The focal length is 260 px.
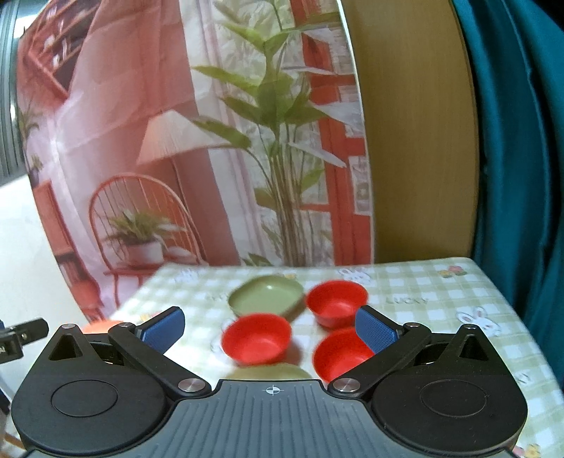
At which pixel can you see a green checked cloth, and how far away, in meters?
[441, 303], 0.467 meters

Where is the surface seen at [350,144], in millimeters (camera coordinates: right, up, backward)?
(191, 249, -594)

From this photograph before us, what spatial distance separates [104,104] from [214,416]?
2.931 ft

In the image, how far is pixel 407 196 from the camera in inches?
24.62

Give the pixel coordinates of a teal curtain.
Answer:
(522,141)

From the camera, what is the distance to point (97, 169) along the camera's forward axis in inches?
27.82

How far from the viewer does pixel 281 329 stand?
1.498ft

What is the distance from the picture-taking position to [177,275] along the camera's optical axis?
2.601 ft

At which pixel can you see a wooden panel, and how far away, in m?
[416,141], 0.556 m

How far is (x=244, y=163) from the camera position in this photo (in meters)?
0.667

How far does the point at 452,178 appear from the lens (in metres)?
0.574

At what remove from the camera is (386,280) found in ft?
1.940

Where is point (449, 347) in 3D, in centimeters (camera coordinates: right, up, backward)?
(5.6, -3.2, -6.6)

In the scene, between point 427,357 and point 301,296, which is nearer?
point 427,357

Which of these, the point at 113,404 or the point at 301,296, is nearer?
the point at 113,404

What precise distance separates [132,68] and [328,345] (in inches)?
33.40

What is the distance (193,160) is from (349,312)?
0.555 m

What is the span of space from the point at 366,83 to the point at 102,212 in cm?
91.9

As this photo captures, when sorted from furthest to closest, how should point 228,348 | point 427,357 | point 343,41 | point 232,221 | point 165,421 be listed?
point 232,221, point 343,41, point 228,348, point 427,357, point 165,421

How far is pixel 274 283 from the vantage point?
629 mm
